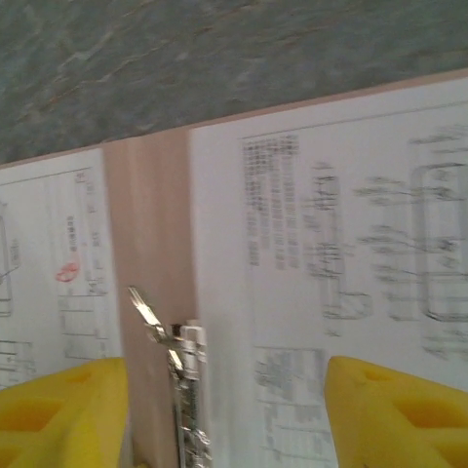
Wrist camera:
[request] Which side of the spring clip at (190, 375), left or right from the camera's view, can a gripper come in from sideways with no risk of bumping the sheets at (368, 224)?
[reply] left
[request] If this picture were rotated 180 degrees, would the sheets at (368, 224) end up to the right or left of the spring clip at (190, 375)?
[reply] left
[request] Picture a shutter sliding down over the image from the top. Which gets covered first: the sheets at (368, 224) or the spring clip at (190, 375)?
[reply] the sheets
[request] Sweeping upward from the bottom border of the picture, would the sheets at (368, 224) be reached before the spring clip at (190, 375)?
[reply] no
